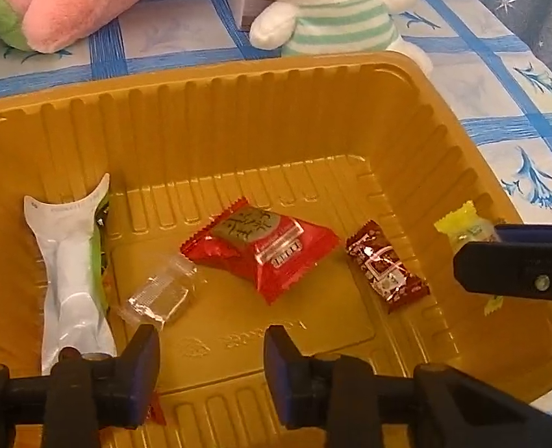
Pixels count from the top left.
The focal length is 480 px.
Would you say the point at (104, 320) sits under 270 mm away from the camera?
=> Yes.
How far away does the point at (343, 124) sit from the point where this was shot?
=> ~300 mm.
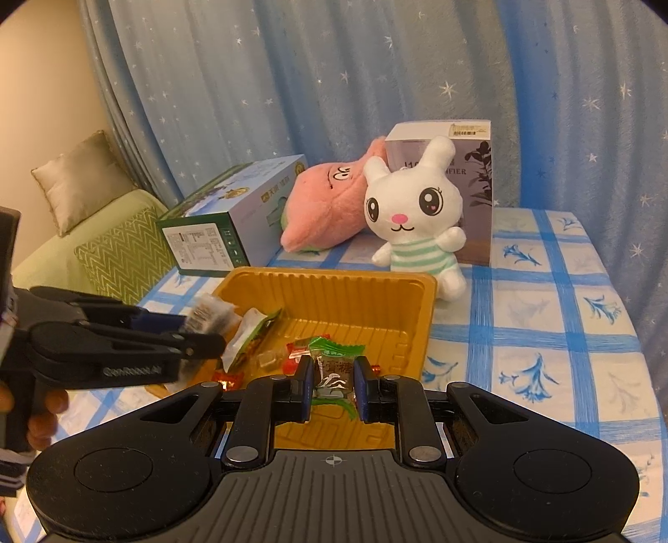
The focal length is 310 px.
Would you say the point at (129, 397) sits under 900 mm away from the camera?
=> Yes.
How far away does the point at (89, 307) sit from the point where this was shot?
=> ~174 mm.
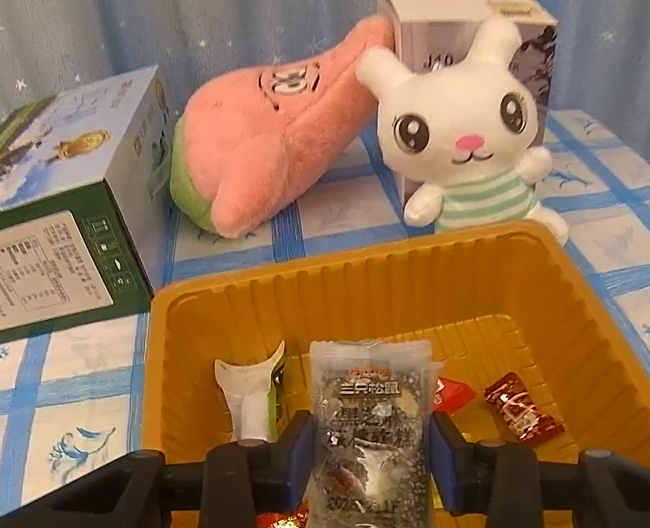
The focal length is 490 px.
Would you say the point at (583, 158) sits under 220 mm away from the camera?
=> No.
How far away does the point at (317, 182) sit from the point where this was shot?
=> ~497 mm.
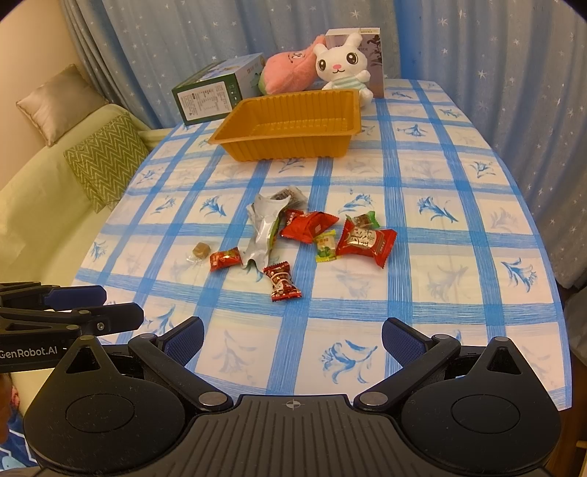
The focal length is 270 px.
Would you say the point at (496, 102) sits under 330 mm away from the camera?
=> No.
How far away does the point at (334, 233) sit from the point where this was shot?
=> ~359 mm.
